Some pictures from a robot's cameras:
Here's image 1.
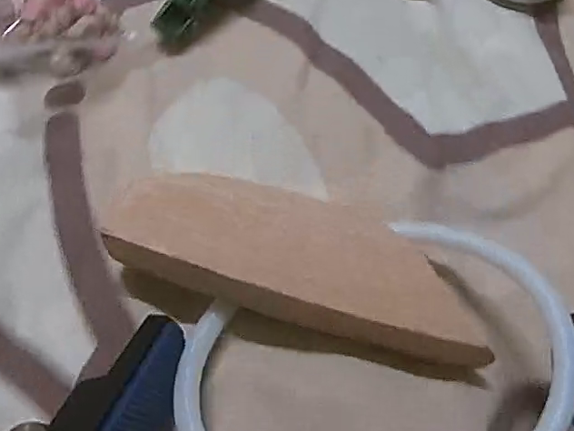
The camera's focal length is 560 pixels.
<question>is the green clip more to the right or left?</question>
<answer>left</answer>
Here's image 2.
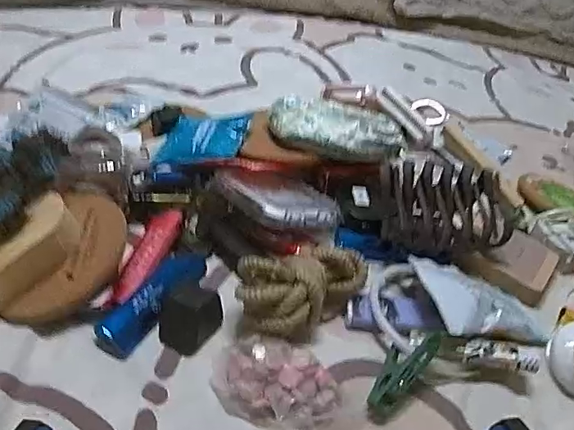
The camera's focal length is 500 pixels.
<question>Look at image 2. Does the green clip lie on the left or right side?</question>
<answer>right</answer>
